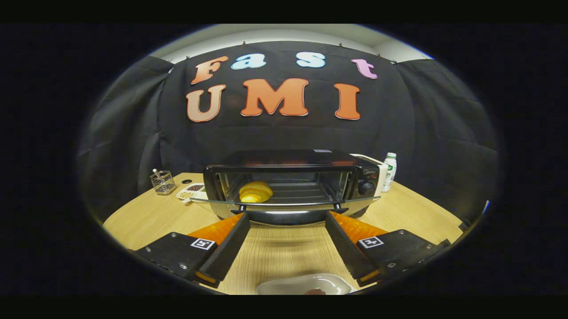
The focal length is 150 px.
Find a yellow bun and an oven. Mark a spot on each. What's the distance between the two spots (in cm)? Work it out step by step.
Yellow bun: pixel (255, 192), depth: about 30.3 cm
Oven: pixel (293, 181), depth: about 46.8 cm
Difference across the image: about 8.7 cm
Depth difference = 46.8 - 30.3 = 16.5 cm
Distance = sqrt(difference across the image^2 + depth difference^2) = sqrt(8.7^2 + 16.5^2) = 18.7 cm
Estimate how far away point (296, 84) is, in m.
0.739
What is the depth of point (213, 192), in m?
0.269
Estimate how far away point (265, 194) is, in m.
0.316
